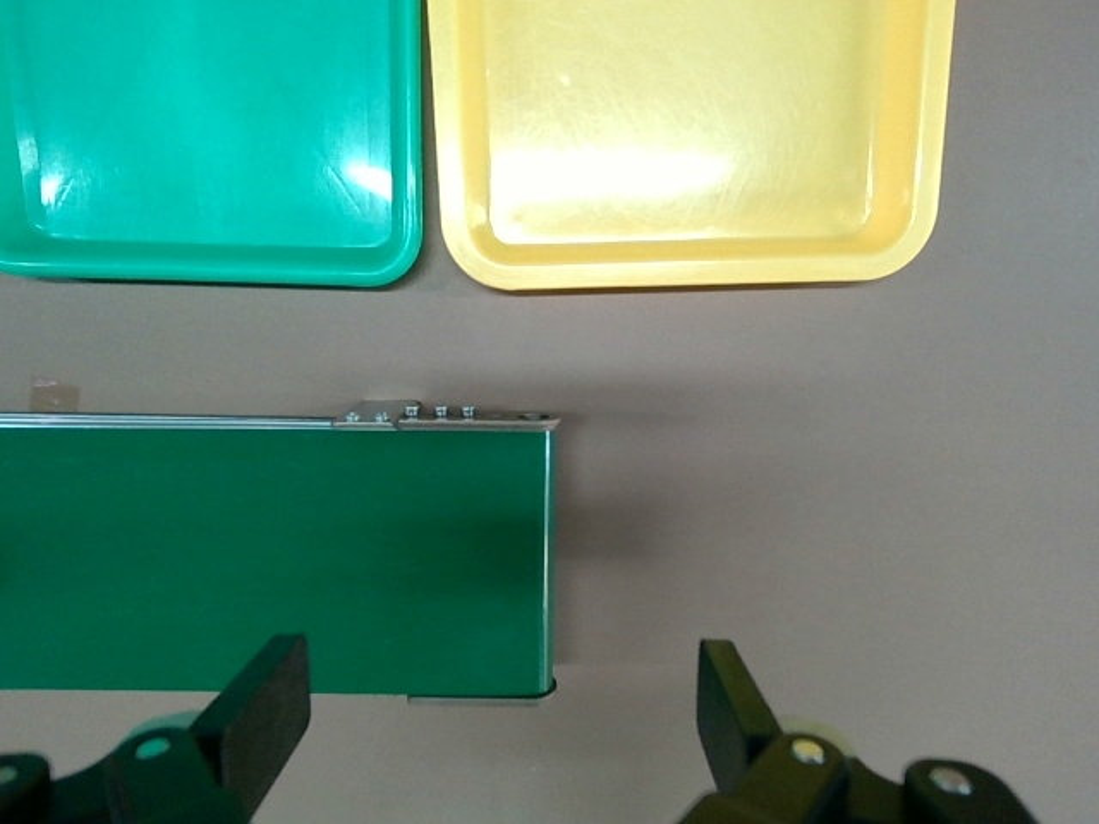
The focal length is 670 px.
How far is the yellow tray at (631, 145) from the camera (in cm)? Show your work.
True span ≈ 26.4 cm
Edges: (438, 145), (941, 145)
Apparent span = 941 - 438 = 503 px
Depth = focal length · true span / apparent span = 670 · 26.4 / 503 = 35.2 cm
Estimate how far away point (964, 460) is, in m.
0.406
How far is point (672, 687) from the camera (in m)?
0.439
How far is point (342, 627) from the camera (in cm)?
35.6
